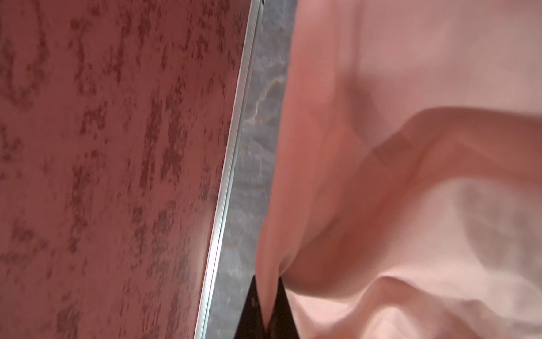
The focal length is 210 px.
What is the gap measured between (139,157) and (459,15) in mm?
234

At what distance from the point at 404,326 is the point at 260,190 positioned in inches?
5.27

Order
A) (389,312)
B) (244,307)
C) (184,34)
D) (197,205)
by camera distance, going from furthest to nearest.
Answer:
(197,205), (184,34), (389,312), (244,307)

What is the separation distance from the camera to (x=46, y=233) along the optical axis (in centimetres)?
13.5

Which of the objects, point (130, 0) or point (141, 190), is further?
point (141, 190)

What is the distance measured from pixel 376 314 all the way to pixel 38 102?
0.24m

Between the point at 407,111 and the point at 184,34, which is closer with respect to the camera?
the point at 407,111

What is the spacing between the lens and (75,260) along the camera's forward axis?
0.15 metres

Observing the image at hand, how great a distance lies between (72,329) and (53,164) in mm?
131

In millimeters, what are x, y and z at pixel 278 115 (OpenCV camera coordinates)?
(6, -44, 180)

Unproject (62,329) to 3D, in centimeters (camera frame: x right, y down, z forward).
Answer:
(-16.3, 11.6, 15.8)

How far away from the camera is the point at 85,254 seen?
159mm

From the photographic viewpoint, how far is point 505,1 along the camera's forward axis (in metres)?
0.10

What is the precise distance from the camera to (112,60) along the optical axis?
0.14 metres

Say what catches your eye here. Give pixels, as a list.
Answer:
- pink shorts [419,143]

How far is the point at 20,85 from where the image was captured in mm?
110

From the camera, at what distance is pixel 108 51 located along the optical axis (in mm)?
139

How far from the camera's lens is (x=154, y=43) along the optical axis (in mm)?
164
